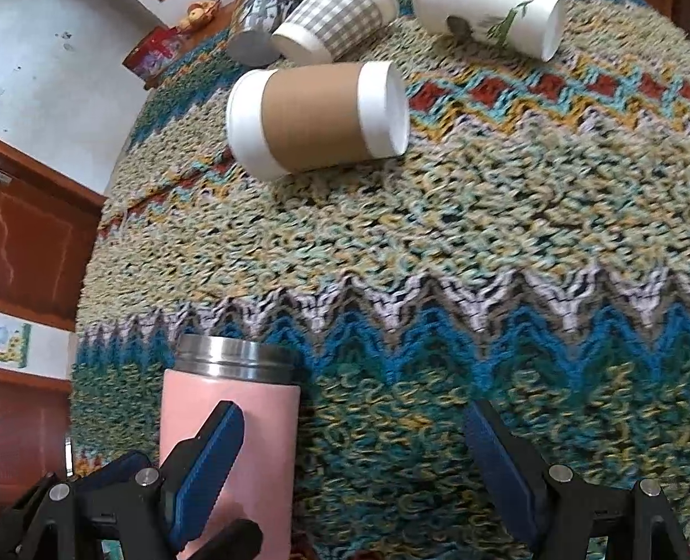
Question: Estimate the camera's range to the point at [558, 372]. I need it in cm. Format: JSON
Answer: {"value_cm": 12.0}

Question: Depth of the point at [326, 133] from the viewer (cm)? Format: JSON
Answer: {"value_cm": 15.7}

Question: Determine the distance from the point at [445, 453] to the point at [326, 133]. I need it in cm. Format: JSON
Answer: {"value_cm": 15.8}

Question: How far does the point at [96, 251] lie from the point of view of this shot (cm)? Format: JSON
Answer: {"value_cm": 34.0}

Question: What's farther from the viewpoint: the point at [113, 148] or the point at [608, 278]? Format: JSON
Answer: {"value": "point at [113, 148]"}

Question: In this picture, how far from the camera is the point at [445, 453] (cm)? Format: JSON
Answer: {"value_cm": 12.9}

